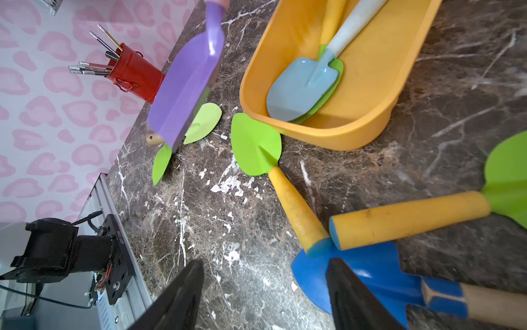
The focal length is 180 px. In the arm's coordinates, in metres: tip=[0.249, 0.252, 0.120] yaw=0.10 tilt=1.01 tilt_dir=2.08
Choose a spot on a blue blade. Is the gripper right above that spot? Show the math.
Blue blade: pixel (374, 260)
Going straight down, the gripper lands at: (320, 265)
Gap right in the image ≈ 0.045 m
Gap up in the image ≈ 0.006 m
Image right, in the arm's axes = (cos(yaw), sin(yaw)) = (cos(0.10), sin(0.10)) = (0.995, 0.100)
Image up, in the arm's axes = (-sin(yaw), cos(yaw)) = (-0.100, 0.995)
Move = gap right × image right + gap up × image up = 0.045 × (0.995, 0.100) + 0.006 × (-0.100, 0.995) = (0.044, 0.010) m
Target = tip + move = (0.249, 0.252) + (0.044, 0.010) = (0.293, 0.262) m
Distance to move = √(0.044² + 0.010²) = 0.045 m
Lined up (within 0.02 m)? 0.045 ≥ 0.02, so no
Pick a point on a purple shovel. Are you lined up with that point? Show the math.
Purple shovel: pixel (178, 96)
Going straight down, the gripper lands at: (320, 265)
Gap right in the image ≈ -0.054 m
Gap up in the image ≈ 0.108 m
Image right, in the arm's axes = (cos(yaw), sin(yaw)) = (cos(0.10), sin(0.10)) = (0.995, 0.100)
Image up, in the arm's axes = (-sin(yaw), cos(yaw)) = (-0.100, 0.995)
Move = gap right × image right + gap up × image up = -0.054 × (0.995, 0.100) + 0.108 × (-0.100, 0.995) = (-0.065, 0.102) m
Target = tip + move = (0.249, 0.252) + (-0.065, 0.102) = (0.184, 0.354) m
Distance to move = √((-0.065)² + 0.102²) = 0.121 m
Lined up (within 0.02 m)? 0.121 ≥ 0.02, so no
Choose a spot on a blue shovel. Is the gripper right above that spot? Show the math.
Blue shovel: pixel (399, 289)
Going straight down, the gripper lands at: (320, 265)
Gap right in the image ≈ 0.058 m
Gap up in the image ≈ -0.013 m
Image right, in the arm's axes = (cos(yaw), sin(yaw)) = (cos(0.10), sin(0.10)) = (0.995, 0.100)
Image up, in the arm's axes = (-sin(yaw), cos(yaw)) = (-0.100, 0.995)
Move = gap right × image right + gap up × image up = 0.058 × (0.995, 0.100) + (-0.013) × (-0.100, 0.995) = (0.059, -0.007) m
Target = tip + move = (0.249, 0.252) + (0.059, -0.007) = (0.308, 0.245) m
Distance to move = √(0.059² + (-0.007)²) = 0.059 m
Lined up (within 0.02 m)? 0.059 ≥ 0.02, so no
